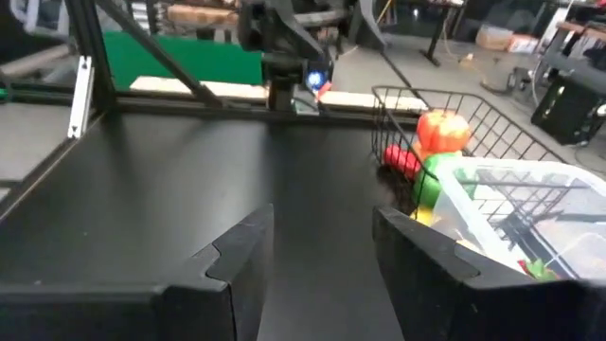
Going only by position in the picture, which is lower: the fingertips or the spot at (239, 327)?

the spot at (239, 327)

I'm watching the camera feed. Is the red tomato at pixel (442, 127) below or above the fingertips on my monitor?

above

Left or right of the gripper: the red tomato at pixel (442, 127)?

right

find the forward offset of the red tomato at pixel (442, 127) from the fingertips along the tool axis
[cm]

38 cm

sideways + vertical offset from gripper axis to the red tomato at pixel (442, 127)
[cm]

right by 21 cm, then down by 6 cm

